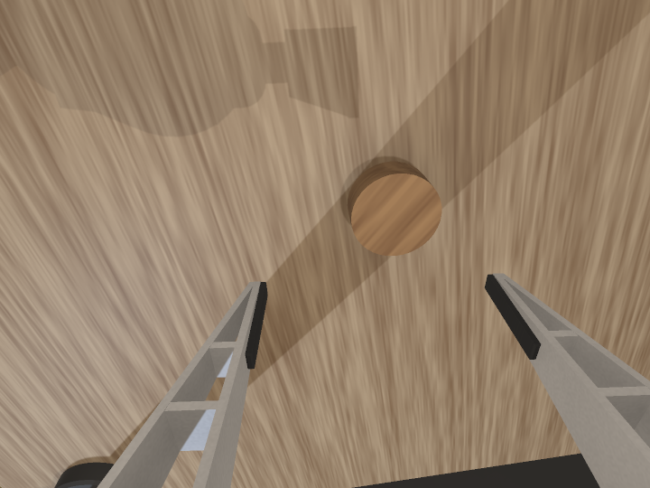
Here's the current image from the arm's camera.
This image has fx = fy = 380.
Is the cylinder near x=394, y=209 out past 4 inches from the camera?
Answer:
yes
Is pixel x=329, y=79 out past 4.4 inches from the camera?
Answer:
yes
Is pixel x=70, y=424 out past 30 inches from the camera?
Answer:
no
Is pixel x=57, y=28 out past 5 inches from the camera?
Answer:
yes
Is pixel x=533, y=21 out past 5 inches from the camera?
Answer:
yes
Is pixel x=280, y=415 out past 10 inches from the camera?
Answer:
yes
What depth does the camera see pixel x=589, y=267 at in inches?
Answer:
around 11.5 inches
Looking at this photo, what's the depth of pixel x=420, y=281 in inches?
Answer:
around 11.4 inches
